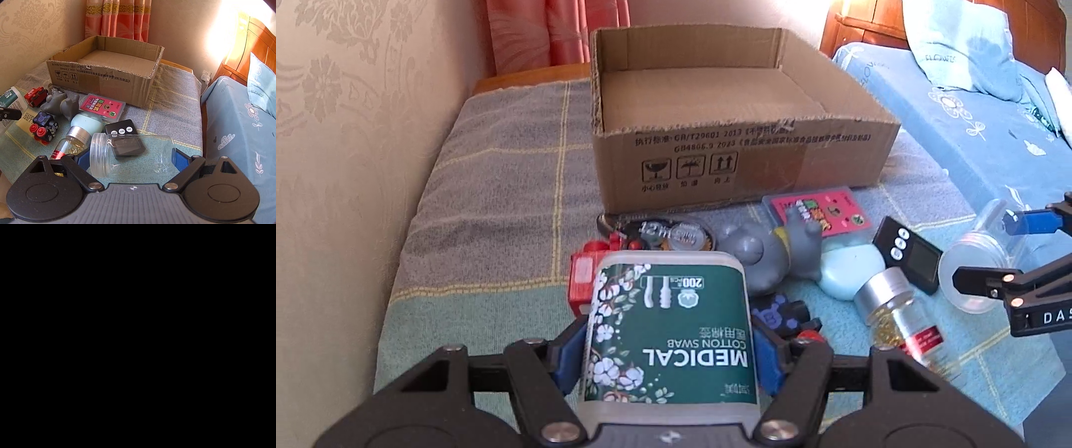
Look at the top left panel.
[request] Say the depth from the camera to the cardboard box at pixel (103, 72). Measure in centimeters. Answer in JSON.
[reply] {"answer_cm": 22.9}
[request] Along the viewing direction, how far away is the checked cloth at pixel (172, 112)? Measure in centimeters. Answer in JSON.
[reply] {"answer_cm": 28.4}
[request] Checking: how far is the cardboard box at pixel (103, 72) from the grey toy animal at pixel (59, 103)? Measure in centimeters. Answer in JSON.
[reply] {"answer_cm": 10.1}
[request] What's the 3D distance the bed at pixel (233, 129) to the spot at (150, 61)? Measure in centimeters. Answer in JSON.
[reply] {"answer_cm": 52.0}
